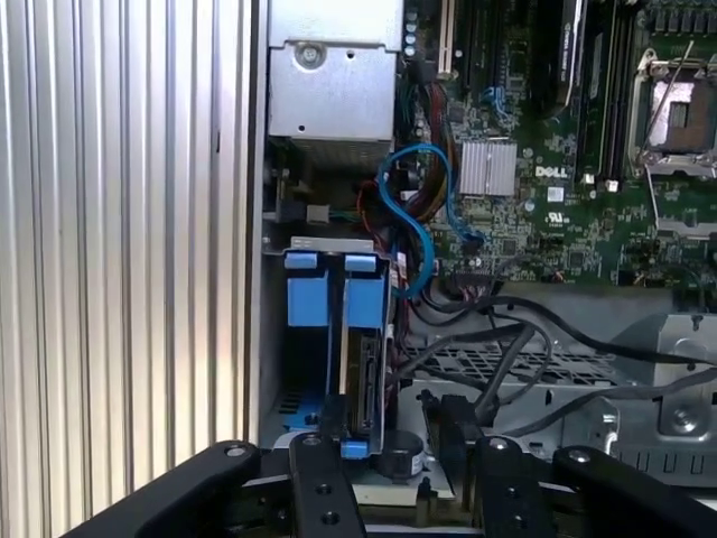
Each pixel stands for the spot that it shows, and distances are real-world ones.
Going straight from pixel (614, 202) to pixel (389, 313) covers 23.8 cm.
Straight-line distance, pixel (697, 296) to pixel (315, 277): 34.3 cm.
The distance from the camera to pixel (577, 56) is 28.6 cm.
Pixel (315, 277) is more remote from the camera than pixel (258, 512) by 14.0 cm.
Pixel (697, 296) lies at roughly 37.6 cm from the camera.
Pixel (389, 313) lies at roughly 25.5 cm from the camera.
As the crow flies, pixel (678, 183) to pixel (577, 56) is 15.8 cm.
In this image, the depth of pixel (678, 183) is roughly 36.2 cm.
